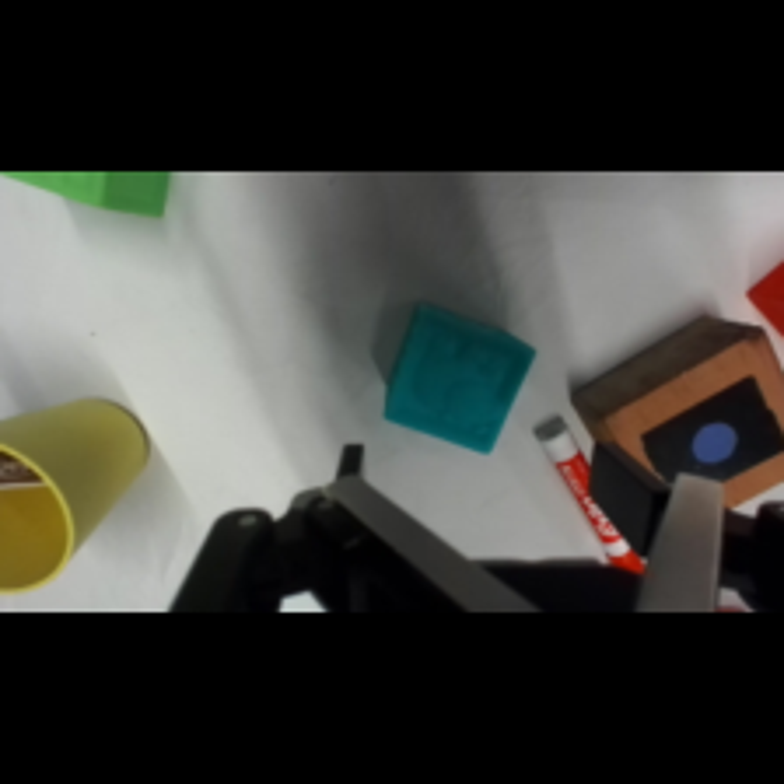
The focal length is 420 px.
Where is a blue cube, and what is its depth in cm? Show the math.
Position in the image: (456, 376)
Edge pixels: (396, 357), (514, 401)
Size in pixels = √((514 - 396)² + (401 - 357)²) = 126 px
Actual size ≈ 6.0 cm
Distance from the camera = focal length · actual size / size in pixels = 420 · 6.0 / 126 = 20.0 cm
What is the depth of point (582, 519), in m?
0.277
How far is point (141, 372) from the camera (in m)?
0.250
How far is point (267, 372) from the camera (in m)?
0.249
